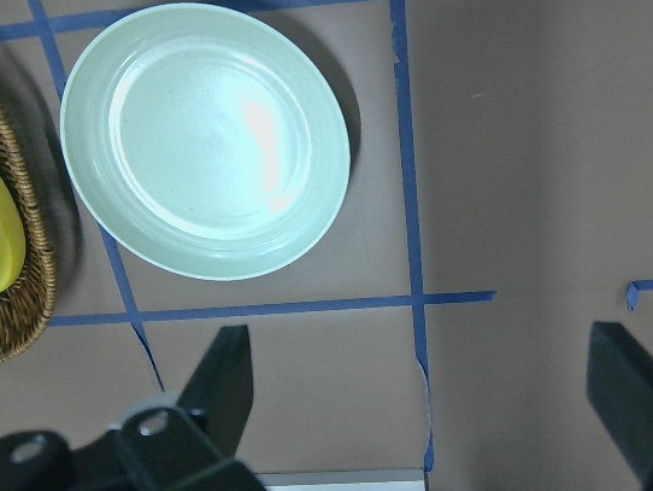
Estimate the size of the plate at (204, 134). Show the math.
Physical span ≈ 19.5 cm
Edges: (99, 36), (310, 247)
Span in the image = √((310 − 99)² + (247 − 36)²) = 298 px
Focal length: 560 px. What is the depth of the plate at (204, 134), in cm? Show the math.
Distance = focal length × physical span / span in the image = 560 × 19.5 / 298 = 36.6 cm
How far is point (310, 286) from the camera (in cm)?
45.1
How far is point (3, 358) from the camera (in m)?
0.441
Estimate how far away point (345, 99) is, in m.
0.389
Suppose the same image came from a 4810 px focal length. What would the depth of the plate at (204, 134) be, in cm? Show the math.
Distance = focal length × physical span / span in the image = 4810 × 19.5 / 298 = 314.7 cm
